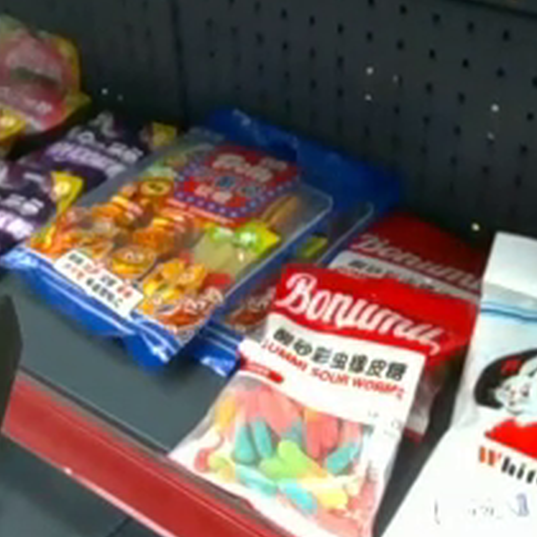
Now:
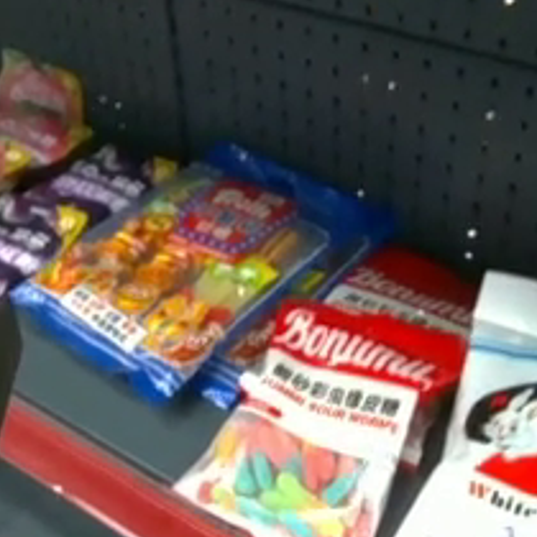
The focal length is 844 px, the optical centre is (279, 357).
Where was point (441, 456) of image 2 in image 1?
[449, 423]
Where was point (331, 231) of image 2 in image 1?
[334, 196]
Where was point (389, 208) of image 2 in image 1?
[396, 173]
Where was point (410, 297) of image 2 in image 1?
[416, 264]
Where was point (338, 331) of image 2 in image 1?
[342, 295]
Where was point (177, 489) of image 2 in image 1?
[174, 458]
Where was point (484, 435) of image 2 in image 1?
[495, 401]
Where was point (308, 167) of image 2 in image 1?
[311, 133]
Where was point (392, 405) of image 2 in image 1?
[398, 369]
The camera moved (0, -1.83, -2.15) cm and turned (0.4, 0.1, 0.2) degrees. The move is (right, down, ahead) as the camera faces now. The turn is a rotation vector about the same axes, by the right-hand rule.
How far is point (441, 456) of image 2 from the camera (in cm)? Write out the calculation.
In image 1: (449, 423)
Lens distortion: small
Corrected for the turn = (449, 423) rotated by (-0.4, -0.1, -0.2) degrees = (448, 428)
Disparity in y = 428 - 456 = -28 px
Pixels from centre = 428 - 357 = 71 px
Depth = (focal length * move down - pixels from centre * move ahead) / disparity = (844 * (-1.83) - 71 * (-2.15)) / (-28) = (-1544.52 - (-152.65)) / (-28) = -1391.87 / (-28) = 49.7 cm
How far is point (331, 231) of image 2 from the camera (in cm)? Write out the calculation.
In image 1: (334, 196)
Lens distortion: small
Corrected for the turn = (334, 196) rotated by (-0.4, -0.1, -0.2) degrees = (332, 202)
Disparity in y = 202 - 231 = -29 px
Pixels from centre = 202 - 357 = -155 px
Depth = (focal length * move down - pixels from centre * move ahead) / disparity = (844 * (-1.83) - (-155) * (-2.15)) / (-29) = (-1544.52 - 333.25) / (-29) = -1877.77 / (-29) = 64.8 cm
